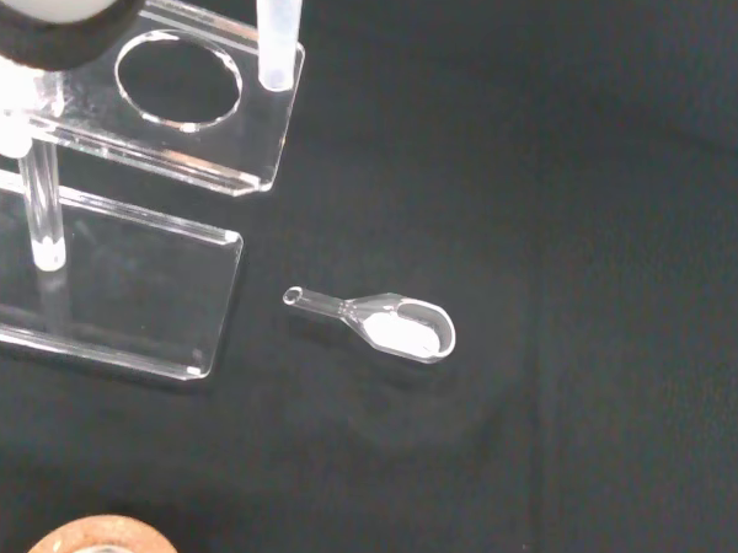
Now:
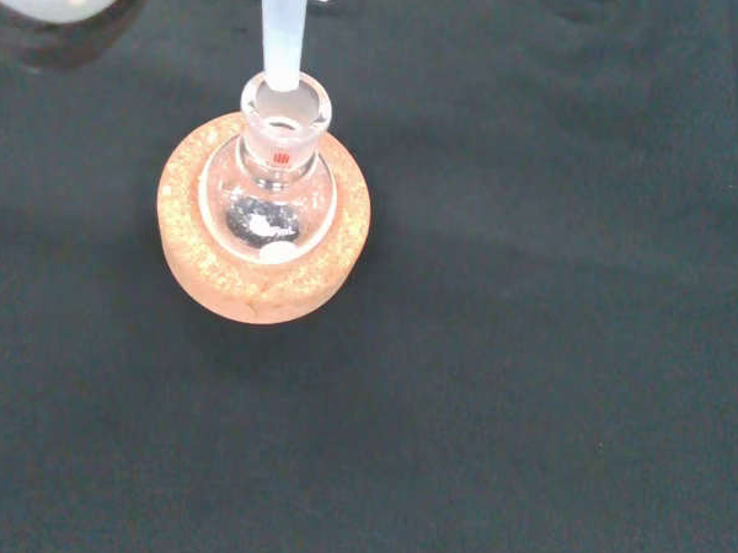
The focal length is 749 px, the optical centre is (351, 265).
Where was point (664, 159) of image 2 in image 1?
[468, 523]
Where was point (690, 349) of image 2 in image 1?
out of view
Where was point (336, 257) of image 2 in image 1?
out of view
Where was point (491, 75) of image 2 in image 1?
[323, 445]
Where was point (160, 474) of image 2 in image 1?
out of view
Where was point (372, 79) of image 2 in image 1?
[217, 454]
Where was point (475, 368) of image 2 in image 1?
out of view
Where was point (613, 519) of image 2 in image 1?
out of view
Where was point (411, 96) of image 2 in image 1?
[250, 469]
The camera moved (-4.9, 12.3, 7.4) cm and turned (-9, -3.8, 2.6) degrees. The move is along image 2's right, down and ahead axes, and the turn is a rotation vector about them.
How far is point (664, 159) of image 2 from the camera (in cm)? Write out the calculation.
Match in image 1: (468, 523)
Lens distortion: small
With the camera's turn undone = (468, 523) rotated by (9, 3.8, -2.6) degrees = (523, 393)
Parallax in y = 393 − 159 = 234 px
Pixels from centre = 393 − 265 = 128 px
Depth = (focal length × move down − pixels from centre × move ahead) / parallax = (749 × 12.3 − 128 × 7.4) / 234 = (9212.7 − 947.2) / 234 = 8265.5 / 234 = 35.3 cm
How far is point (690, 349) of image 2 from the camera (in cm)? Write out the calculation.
Match in image 1: out of view, so can't triangulate
Depth ≈ 32.5 cm
